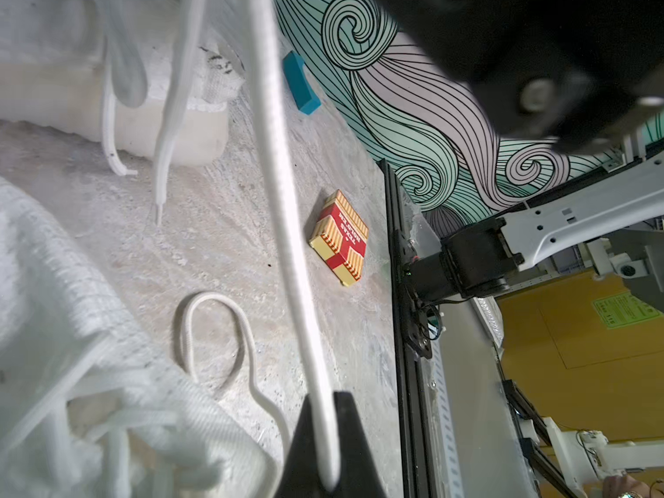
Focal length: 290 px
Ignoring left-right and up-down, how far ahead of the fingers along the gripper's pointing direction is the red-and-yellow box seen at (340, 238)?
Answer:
about 222 mm
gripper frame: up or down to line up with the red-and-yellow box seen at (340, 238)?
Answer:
down
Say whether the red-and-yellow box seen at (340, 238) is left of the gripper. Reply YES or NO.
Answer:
NO
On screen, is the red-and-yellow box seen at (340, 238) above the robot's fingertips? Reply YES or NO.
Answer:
YES
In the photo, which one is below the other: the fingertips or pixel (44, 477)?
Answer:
pixel (44, 477)
